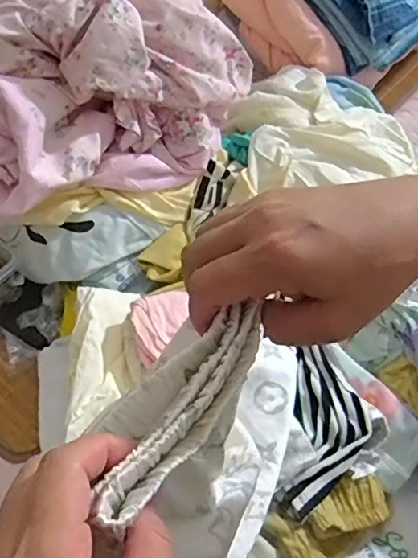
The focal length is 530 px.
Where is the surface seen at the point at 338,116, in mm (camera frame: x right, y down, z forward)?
(197, -248, 793)

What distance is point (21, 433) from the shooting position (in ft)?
2.167

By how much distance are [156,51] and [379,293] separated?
1.598ft

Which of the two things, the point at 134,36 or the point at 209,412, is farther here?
the point at 134,36

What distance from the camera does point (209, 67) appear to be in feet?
2.168

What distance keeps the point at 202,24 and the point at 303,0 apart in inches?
12.64

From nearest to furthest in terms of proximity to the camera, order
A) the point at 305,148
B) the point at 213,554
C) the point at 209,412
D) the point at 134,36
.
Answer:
the point at 209,412, the point at 213,554, the point at 134,36, the point at 305,148

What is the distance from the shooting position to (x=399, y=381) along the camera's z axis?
0.688m

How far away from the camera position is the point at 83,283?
0.705 meters

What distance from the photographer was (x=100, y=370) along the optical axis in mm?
617

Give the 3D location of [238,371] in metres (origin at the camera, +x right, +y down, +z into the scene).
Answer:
(0.015, 0.044, 0.263)

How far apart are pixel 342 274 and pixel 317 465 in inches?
14.32

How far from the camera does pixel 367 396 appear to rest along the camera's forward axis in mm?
613

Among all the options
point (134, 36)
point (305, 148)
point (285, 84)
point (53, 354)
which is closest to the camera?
point (134, 36)

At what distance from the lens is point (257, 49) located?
935 millimetres

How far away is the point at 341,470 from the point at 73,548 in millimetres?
429

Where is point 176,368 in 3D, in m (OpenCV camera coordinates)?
(-0.015, 0.042, 0.258)

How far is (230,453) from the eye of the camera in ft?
1.666

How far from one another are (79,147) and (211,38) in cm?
21.5

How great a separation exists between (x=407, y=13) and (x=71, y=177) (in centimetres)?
67.1

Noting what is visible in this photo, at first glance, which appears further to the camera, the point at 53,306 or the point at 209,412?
the point at 53,306

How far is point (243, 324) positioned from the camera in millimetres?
266

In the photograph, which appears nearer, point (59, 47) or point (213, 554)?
point (213, 554)
